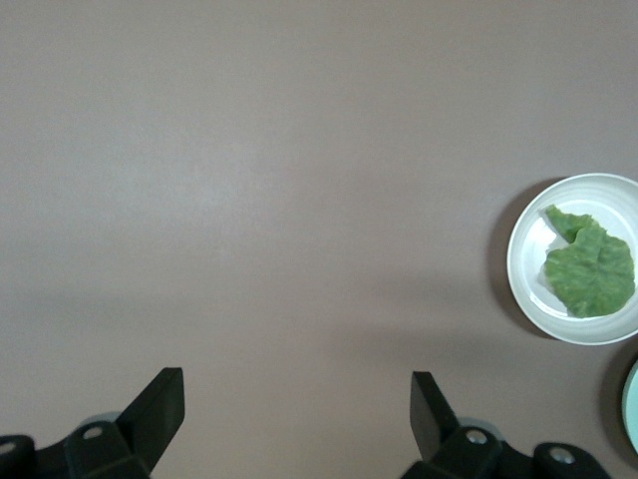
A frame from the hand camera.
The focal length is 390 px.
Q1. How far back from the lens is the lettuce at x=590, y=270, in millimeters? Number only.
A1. 444

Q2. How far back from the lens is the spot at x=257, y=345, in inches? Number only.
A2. 18.5

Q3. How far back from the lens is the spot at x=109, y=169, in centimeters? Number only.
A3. 46.2

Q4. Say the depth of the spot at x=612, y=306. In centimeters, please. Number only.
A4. 45.1

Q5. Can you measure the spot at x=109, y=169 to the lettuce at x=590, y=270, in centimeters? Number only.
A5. 58.1

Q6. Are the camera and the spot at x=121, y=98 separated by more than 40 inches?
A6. No.

